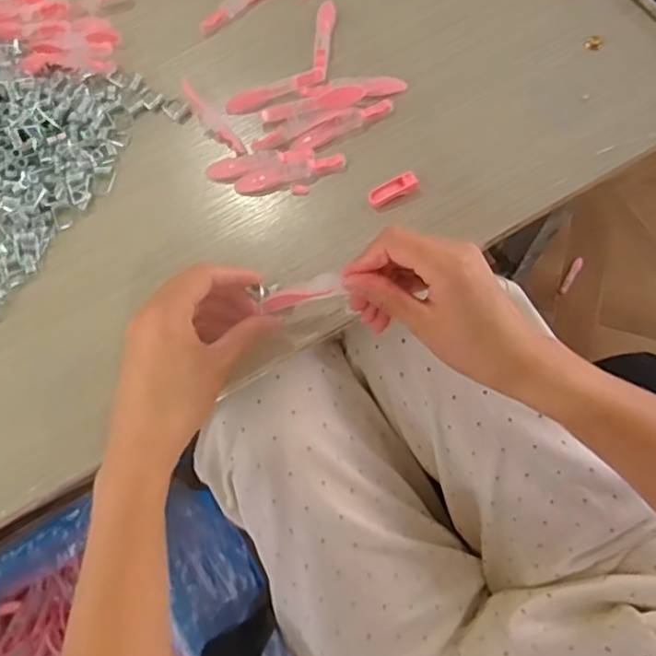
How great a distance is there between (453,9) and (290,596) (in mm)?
452

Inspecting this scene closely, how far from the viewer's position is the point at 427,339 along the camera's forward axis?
34.9cm

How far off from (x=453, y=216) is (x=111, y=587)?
28.9cm

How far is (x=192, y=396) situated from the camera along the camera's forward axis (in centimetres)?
34.4

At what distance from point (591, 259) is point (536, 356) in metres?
0.869

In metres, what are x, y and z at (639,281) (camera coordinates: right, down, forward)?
(0.564, -0.094, 1.099)

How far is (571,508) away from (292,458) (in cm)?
20.0

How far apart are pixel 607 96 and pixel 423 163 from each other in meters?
0.139

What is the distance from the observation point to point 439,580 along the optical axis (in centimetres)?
48.5

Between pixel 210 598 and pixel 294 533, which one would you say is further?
pixel 210 598

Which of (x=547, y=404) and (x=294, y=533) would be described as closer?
(x=547, y=404)

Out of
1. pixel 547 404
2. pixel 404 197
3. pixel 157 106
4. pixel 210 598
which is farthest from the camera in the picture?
pixel 210 598

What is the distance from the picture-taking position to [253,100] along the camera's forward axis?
1.408 feet

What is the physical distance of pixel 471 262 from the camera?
320mm

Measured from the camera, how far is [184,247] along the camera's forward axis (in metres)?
0.417

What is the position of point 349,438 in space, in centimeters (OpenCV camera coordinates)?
(1.4, 7.2, 43.8)

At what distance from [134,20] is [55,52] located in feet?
0.226

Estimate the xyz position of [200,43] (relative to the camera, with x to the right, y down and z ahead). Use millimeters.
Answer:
(-103, -230, 446)

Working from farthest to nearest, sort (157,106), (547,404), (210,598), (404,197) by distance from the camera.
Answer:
1. (210,598)
2. (157,106)
3. (404,197)
4. (547,404)

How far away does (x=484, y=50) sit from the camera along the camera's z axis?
425 millimetres

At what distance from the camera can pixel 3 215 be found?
1.362 ft

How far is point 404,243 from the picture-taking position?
32.2 centimetres
